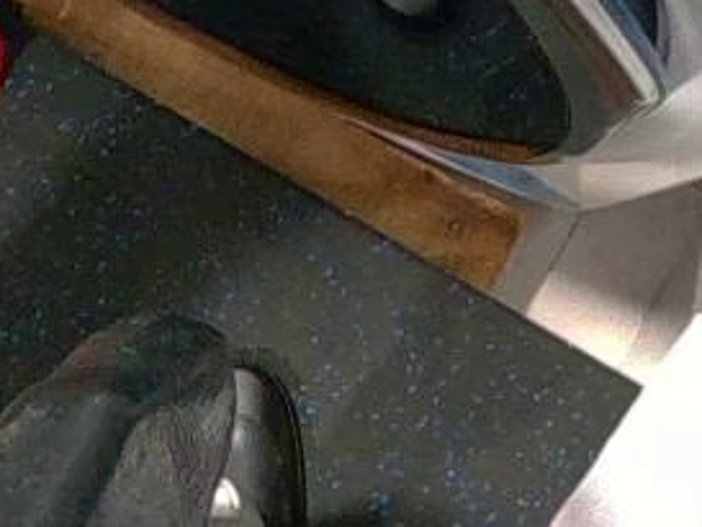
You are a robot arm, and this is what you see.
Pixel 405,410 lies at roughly 0.636 m from the camera.
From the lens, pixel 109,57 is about 0.681 m away.
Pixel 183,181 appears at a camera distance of 0.636 m.
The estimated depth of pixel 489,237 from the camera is 0.684 m.
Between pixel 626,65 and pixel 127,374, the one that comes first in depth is pixel 127,374.
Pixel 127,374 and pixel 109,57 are 0.633 m apart.
